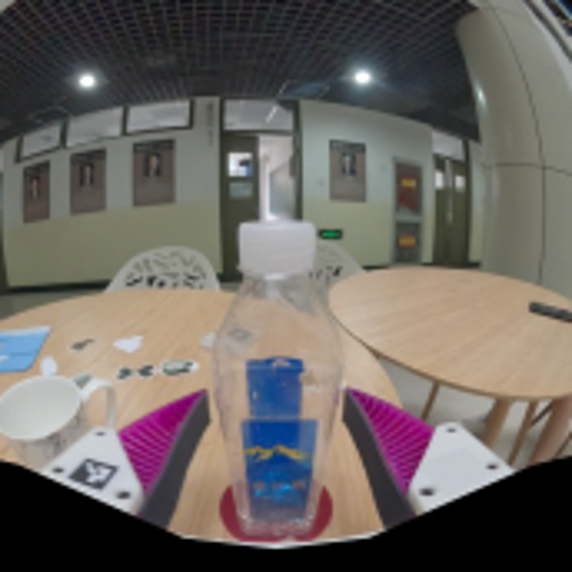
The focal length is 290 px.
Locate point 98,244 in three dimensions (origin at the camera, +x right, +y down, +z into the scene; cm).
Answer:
(-267.3, -59.5, 350.1)

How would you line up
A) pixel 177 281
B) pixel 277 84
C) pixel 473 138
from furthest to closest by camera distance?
pixel 473 138 > pixel 277 84 > pixel 177 281

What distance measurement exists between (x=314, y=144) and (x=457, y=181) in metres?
3.160

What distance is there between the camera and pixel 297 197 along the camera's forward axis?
4202 mm

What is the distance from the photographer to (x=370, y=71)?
2.512m

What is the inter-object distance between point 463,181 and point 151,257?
5963 millimetres

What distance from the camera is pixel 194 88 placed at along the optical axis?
2896mm

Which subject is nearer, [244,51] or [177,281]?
[177,281]

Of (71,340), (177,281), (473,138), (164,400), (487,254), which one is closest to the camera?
(164,400)

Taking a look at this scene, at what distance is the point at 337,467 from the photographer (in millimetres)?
248

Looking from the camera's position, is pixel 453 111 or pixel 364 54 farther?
pixel 453 111

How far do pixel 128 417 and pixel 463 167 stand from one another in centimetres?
648.8

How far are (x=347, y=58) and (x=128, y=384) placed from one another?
325.1 centimetres

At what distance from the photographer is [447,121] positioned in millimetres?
4051

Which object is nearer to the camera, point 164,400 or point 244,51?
point 164,400

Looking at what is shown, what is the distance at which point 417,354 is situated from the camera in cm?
45.3

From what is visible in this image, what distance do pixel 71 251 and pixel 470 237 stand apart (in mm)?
7339

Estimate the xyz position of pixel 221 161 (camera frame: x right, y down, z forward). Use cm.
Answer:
(-89.5, -174.5, 374.1)

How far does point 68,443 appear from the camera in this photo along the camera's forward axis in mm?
153

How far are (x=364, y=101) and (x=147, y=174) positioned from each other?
327.4 centimetres

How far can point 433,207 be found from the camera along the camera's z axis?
4857 mm

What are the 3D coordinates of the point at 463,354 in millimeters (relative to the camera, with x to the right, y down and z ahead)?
(316, 120, 435)

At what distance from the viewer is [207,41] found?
1820mm
